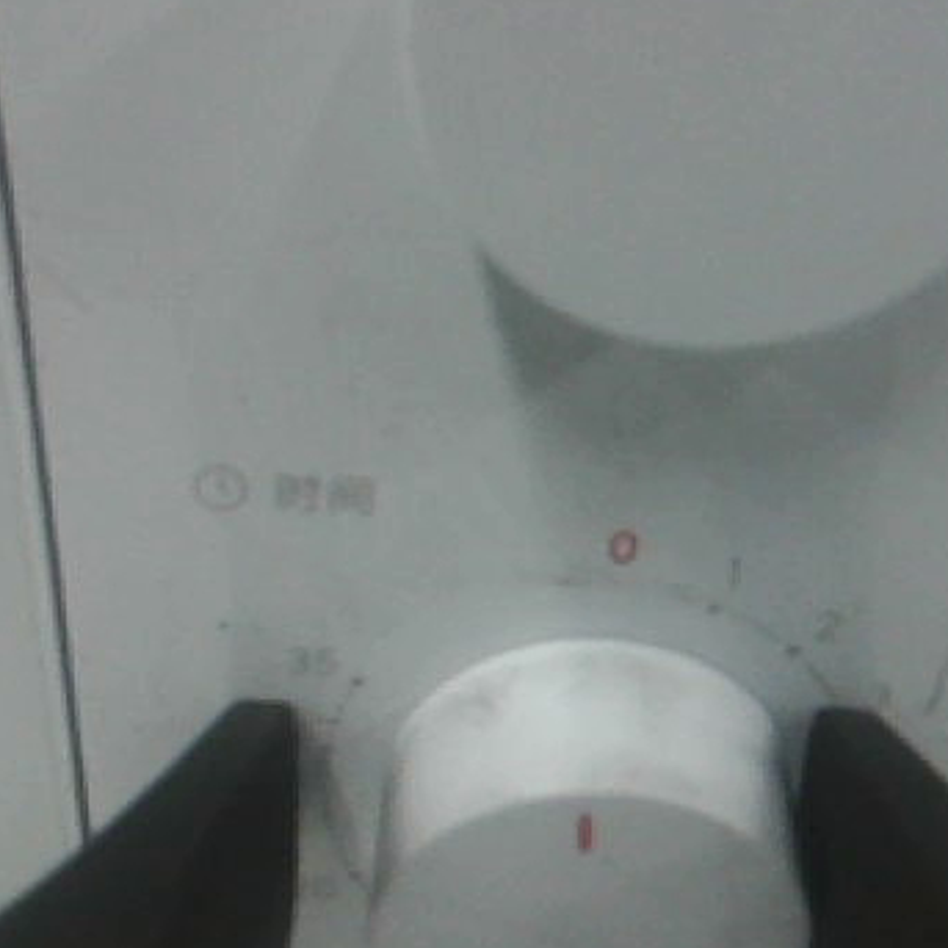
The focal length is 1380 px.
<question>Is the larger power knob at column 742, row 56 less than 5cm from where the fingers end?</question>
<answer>no</answer>
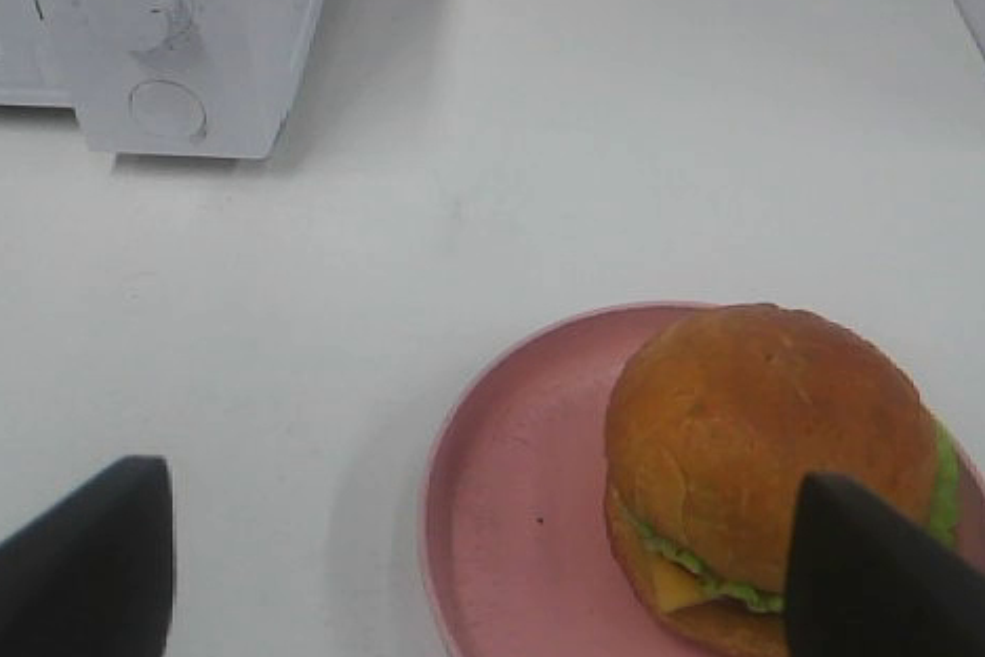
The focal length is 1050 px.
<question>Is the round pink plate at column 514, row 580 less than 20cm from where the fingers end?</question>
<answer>no</answer>
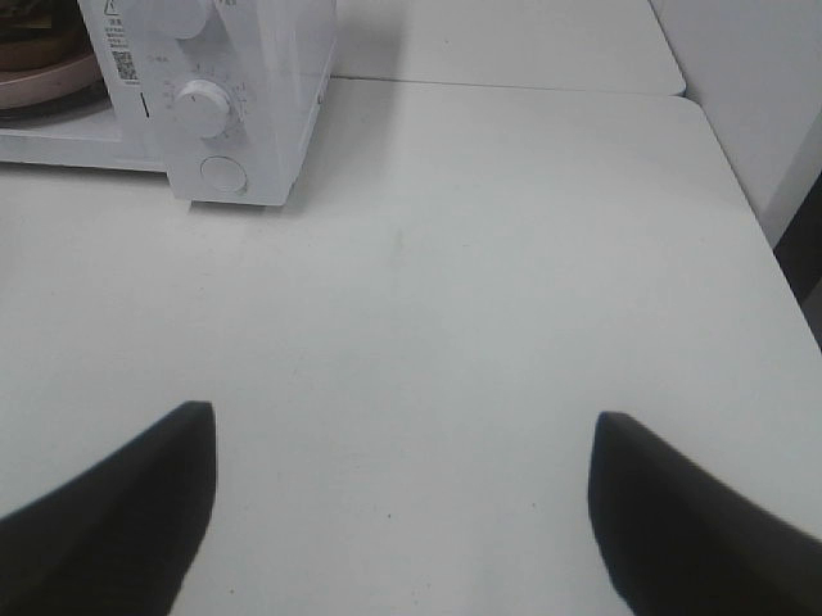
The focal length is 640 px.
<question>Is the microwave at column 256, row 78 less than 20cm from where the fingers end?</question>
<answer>no</answer>
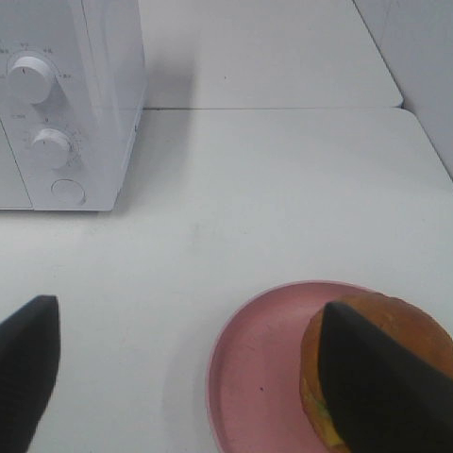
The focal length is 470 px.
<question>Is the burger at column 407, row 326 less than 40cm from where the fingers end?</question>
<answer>yes</answer>
